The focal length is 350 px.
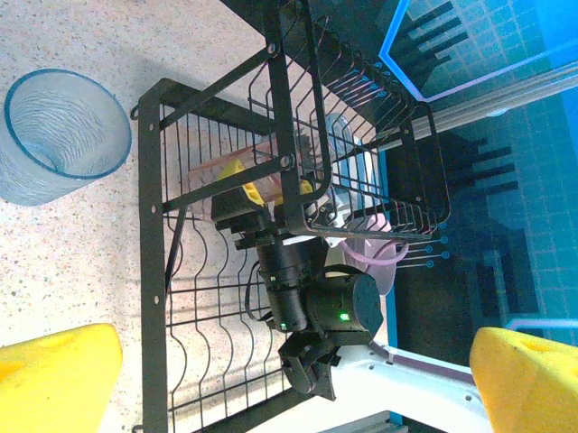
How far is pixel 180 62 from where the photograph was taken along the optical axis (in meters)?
0.51

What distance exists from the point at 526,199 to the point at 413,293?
0.33 meters

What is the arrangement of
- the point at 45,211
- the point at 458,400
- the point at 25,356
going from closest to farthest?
the point at 25,356, the point at 458,400, the point at 45,211

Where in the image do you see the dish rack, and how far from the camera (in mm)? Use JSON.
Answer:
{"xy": [146, 271], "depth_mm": 374}

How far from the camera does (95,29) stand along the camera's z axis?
1.387ft

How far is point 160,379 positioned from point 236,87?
0.45 metres

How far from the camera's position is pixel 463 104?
2.810 ft

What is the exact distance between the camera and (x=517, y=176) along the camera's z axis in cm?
76.7

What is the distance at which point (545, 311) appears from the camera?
0.68 m

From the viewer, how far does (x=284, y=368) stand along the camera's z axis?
0.40 metres

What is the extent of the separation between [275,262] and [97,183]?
21.8 centimetres

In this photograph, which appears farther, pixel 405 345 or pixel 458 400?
pixel 405 345

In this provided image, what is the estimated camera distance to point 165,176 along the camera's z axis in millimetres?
451

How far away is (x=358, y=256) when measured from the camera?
576mm

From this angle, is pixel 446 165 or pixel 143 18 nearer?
pixel 143 18

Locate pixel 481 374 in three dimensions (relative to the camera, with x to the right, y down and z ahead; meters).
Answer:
(0.049, 0.040, 0.088)

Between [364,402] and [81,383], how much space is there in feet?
1.21

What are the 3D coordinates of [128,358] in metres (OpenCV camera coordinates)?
(-0.175, 0.156, 0.381)
